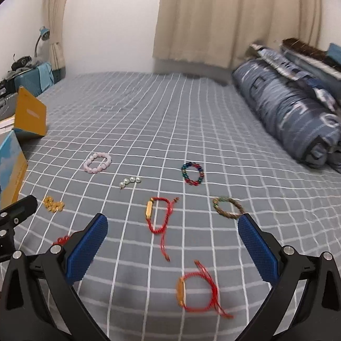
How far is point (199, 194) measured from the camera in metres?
0.32

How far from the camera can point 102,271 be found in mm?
191

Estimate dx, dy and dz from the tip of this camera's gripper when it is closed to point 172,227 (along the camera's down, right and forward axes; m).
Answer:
(0.060, -0.001, 0.136)

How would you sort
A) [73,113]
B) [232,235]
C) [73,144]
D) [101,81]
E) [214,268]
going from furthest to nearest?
[101,81] > [73,113] > [73,144] > [232,235] > [214,268]

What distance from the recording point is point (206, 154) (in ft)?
1.42

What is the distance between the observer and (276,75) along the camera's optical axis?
22.49 inches

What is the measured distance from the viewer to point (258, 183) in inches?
13.85

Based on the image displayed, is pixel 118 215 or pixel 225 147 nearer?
pixel 118 215

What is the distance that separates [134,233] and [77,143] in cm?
34.4

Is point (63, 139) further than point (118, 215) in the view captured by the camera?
Yes

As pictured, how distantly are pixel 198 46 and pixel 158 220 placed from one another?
1.04 metres

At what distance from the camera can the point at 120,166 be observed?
366 mm

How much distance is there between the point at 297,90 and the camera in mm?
455

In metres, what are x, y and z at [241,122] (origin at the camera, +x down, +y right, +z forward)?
(-0.222, 0.327, 0.670)

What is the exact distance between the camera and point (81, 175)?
327 mm

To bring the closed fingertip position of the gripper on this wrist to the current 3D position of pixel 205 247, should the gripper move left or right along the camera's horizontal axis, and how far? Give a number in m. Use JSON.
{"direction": "right", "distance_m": 0.052}

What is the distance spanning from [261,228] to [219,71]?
1.14m

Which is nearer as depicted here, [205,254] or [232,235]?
[205,254]

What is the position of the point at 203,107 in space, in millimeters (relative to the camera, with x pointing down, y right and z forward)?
(-314, 162, 750)

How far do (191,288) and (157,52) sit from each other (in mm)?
1172

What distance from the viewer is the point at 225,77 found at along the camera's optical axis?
1026mm

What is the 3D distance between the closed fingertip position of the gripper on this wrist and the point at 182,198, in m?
0.18

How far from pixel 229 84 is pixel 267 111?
22.09 inches

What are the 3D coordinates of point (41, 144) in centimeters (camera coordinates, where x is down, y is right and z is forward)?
(-8.4, -42.7, 40.4)

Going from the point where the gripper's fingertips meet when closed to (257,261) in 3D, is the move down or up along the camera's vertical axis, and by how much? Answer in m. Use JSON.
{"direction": "down", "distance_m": 0.017}

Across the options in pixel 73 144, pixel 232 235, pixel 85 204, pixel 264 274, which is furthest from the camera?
pixel 73 144

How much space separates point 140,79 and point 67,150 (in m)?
0.81
